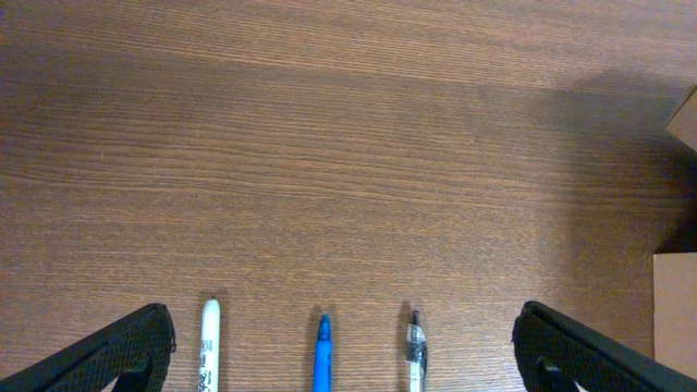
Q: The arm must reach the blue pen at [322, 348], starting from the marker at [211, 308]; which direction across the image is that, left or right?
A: right
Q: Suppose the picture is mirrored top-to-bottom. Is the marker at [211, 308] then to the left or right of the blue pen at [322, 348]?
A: left
